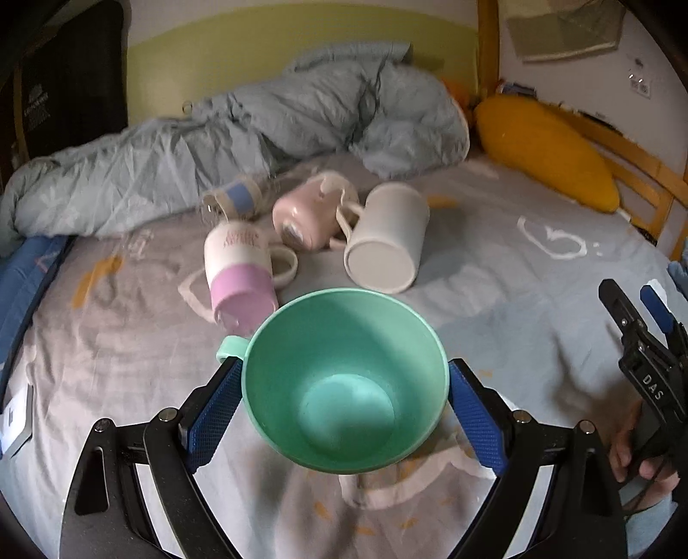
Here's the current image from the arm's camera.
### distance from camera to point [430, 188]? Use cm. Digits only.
45.8

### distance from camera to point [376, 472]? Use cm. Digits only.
14.8

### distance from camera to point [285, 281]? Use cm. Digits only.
28.5

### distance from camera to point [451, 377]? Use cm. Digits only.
10.4

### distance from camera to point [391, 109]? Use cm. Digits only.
63.6

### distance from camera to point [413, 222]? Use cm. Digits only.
26.2

